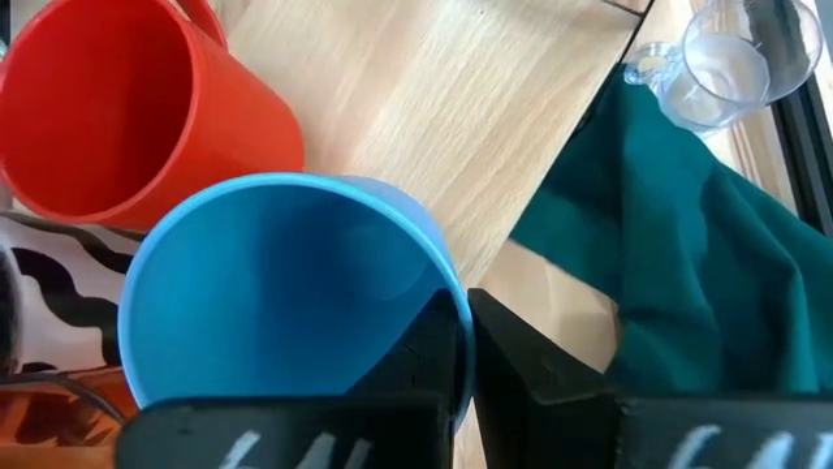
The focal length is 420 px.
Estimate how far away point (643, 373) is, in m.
0.29
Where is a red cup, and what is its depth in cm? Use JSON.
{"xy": [139, 117], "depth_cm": 18.4}
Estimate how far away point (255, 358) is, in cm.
12.0
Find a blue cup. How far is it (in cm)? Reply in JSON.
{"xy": [290, 269], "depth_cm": 14.2}
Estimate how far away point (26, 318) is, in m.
0.14
